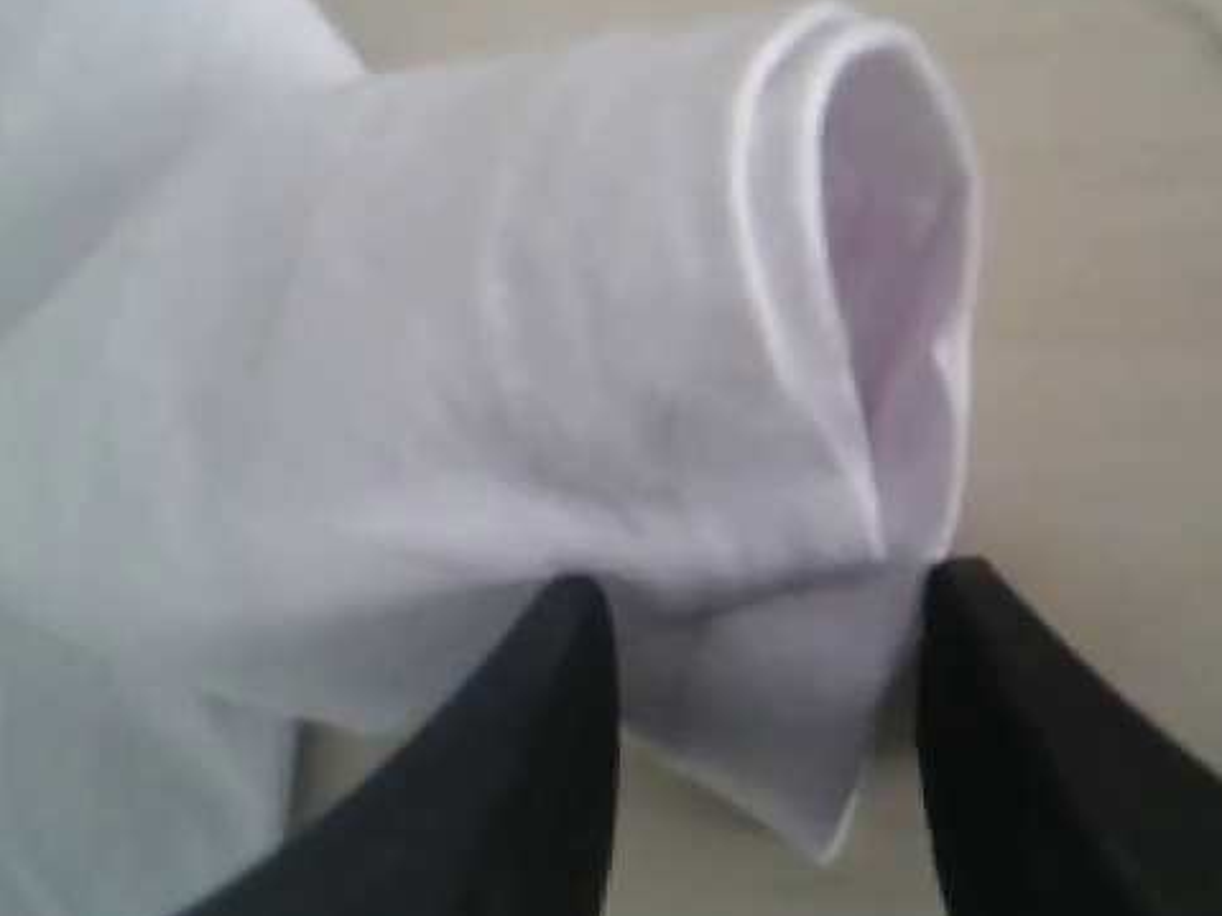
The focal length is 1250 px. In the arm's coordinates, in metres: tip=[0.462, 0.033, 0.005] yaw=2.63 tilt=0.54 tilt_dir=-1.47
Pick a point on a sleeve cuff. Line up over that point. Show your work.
Sleeve cuff: at (825, 406)
Going straight down, the gripper lands at: (785, 673)
Error right in the picture ≈ 0.008 m
Error up in the picture ≈ 0.025 m
Picture right, in the arm's axes = (cos(yaw), sin(yaw)) = (cos(2.63), sin(2.63)) = (-0.872, 0.490)
Picture up, in the arm's axes = (-sin(yaw), cos(yaw)) = (-0.490, -0.872)
Move = error right · picture right + error up · picture up = 0.008 · (-0.872, 0.490) + 0.025 · (-0.490, -0.872) = (-0.019, -0.018) m
Goal = tip + move = (0.462, 0.033) + (-0.019, -0.018) = (0.443, 0.015) m
Length of the move = √((-0.019)² + (-0.018)²) = 0.026 m
Already lined up (within 0.02 m)? 0.026 ≥ 0.02, so no
